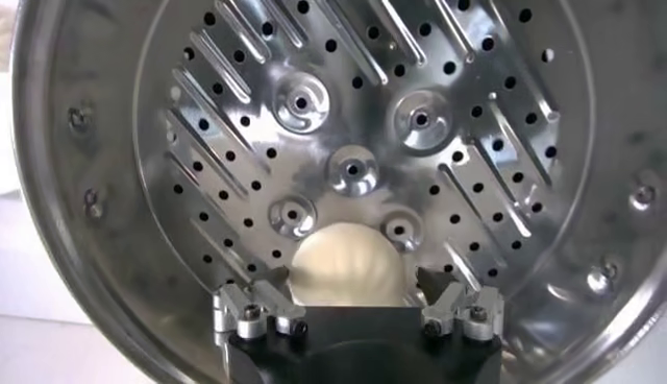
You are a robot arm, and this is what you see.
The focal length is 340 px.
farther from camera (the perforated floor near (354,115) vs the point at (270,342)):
perforated floor near (354,115)
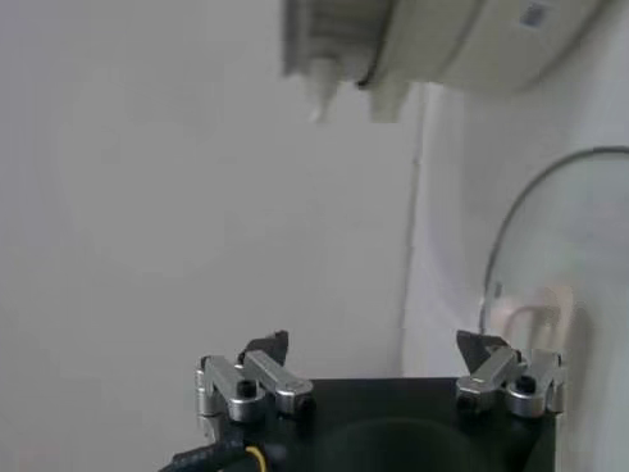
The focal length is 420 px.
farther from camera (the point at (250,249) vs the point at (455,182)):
point at (250,249)
